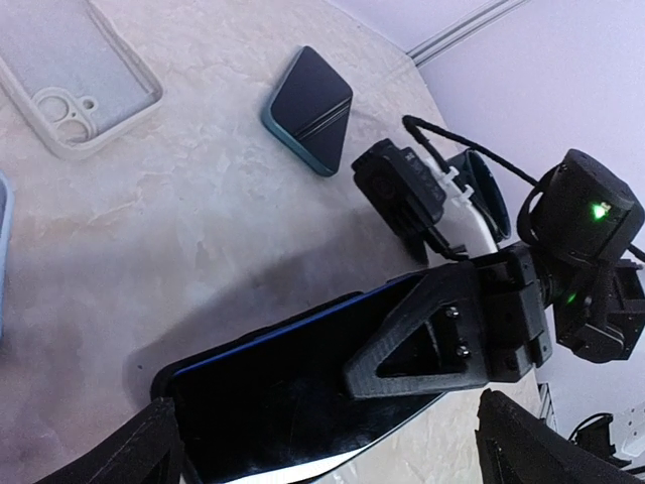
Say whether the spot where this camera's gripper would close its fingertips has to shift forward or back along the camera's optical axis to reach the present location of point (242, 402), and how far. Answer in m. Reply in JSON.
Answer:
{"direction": "forward", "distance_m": 0.034}

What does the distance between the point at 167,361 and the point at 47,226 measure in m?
0.077

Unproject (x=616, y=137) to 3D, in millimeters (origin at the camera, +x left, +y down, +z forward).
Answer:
(-521, -188, 464)

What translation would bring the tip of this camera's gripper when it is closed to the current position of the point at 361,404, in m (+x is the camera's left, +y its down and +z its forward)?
(-0.016, 0.023, 0.057)

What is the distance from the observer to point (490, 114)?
0.622 m

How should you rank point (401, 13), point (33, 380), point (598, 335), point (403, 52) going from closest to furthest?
point (33, 380)
point (598, 335)
point (401, 13)
point (403, 52)

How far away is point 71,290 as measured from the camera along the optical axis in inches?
4.56

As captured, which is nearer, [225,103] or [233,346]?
[233,346]

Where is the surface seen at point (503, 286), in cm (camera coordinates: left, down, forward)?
(-9.2, 2.2, 16.6)

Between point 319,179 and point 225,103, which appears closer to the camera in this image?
point 225,103

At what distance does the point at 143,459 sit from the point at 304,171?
8.25 inches

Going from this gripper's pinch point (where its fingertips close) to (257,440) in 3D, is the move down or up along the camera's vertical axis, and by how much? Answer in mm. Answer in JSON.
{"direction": "down", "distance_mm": 28}

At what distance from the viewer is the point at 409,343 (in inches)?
6.69

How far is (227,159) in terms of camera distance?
20.1cm

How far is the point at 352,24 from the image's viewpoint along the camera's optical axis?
1.512 ft

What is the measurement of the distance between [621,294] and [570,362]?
1.604ft

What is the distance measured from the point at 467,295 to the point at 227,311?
11.9 cm

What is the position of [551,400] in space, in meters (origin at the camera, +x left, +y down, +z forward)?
(-0.467, 0.322, 0.575)

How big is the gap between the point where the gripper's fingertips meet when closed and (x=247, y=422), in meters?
0.050

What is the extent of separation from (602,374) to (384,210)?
649mm

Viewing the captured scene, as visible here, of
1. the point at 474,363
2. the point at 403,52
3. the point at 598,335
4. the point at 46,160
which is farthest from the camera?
the point at 403,52

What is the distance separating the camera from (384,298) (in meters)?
0.171

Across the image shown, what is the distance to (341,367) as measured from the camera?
152mm

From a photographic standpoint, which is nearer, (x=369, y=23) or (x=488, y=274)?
(x=488, y=274)

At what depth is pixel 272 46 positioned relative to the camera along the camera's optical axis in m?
0.282

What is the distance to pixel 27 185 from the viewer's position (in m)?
0.112

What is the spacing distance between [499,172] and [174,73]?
604 mm
